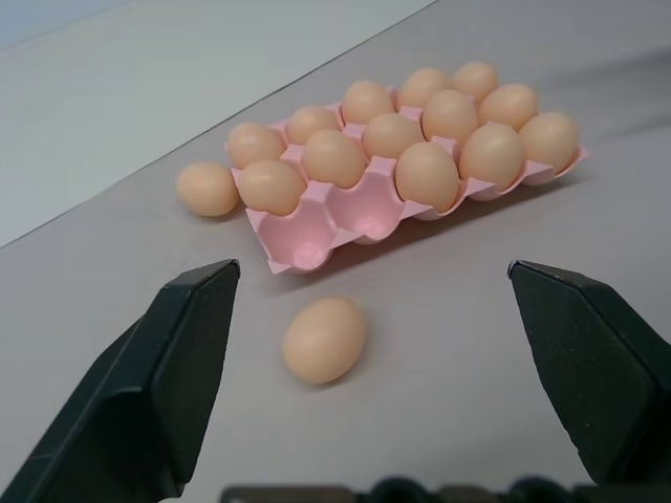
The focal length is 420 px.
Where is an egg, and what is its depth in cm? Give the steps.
Position in the image: (325, 337)
Opposite edges: (297, 375), (354, 304)
Size in the image = sqrt((354 - 297)**2 + (375 - 304)**2) = 91 px
Physical size ~ 4.7 cm
Distance from the camera = focal length * physical size / size in the image = 420 * 4.7 / 91 = 21.7 cm
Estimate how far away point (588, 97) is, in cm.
35.9
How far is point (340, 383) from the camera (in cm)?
21.5
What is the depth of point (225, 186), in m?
0.285
